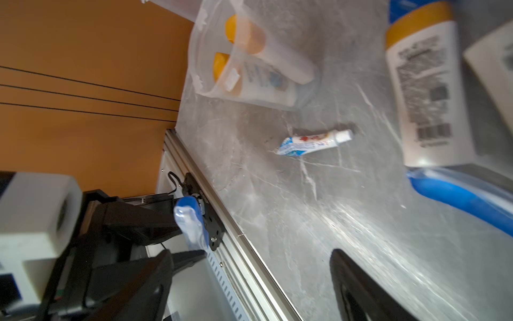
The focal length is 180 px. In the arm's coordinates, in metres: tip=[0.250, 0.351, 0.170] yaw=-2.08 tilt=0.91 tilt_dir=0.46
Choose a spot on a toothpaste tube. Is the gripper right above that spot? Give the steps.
Toothpaste tube: pixel (298, 145)
Going straight down, the gripper lands at: (352, 205)
Offset right in the picture ≈ -0.059 m
Offset up in the picture ≈ 0.064 m
Picture right, in the arm's axes = (cos(yaw), sin(yaw)) = (cos(-2.08), sin(-2.08)) = (-0.487, -0.873)
Picture up, in the arm's axes = (-sin(yaw), cos(yaw)) = (0.873, -0.487)
Move = offset right × picture right + offset up × picture up = -0.059 × (-0.487, -0.873) + 0.064 × (0.873, -0.487) = (0.085, 0.020) m
New position = tip + move = (0.250, 0.351) + (0.085, 0.020) = (0.335, 0.371) m
Length of the move = √(0.085² + 0.020²) = 0.087 m
Lined up (within 0.02 m)? 0.087 ≥ 0.02, so no
